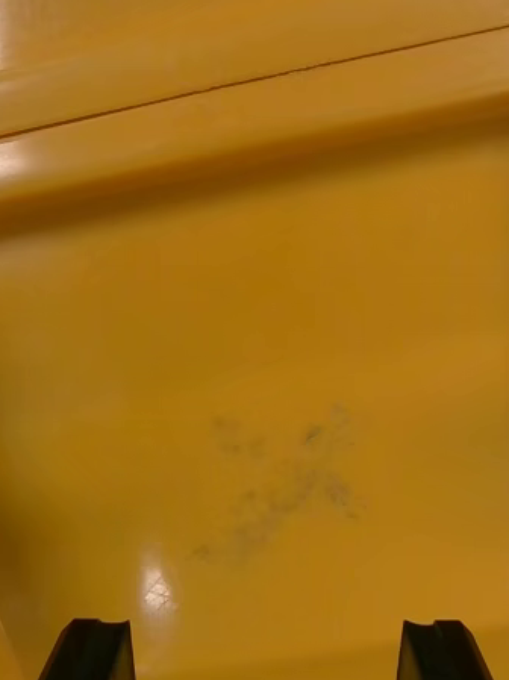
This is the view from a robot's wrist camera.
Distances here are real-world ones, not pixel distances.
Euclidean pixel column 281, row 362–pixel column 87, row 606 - 5.9 inches
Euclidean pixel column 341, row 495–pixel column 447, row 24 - 7.2 inches
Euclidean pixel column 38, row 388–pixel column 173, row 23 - 5.8 inches
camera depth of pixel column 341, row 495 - 10.1 inches
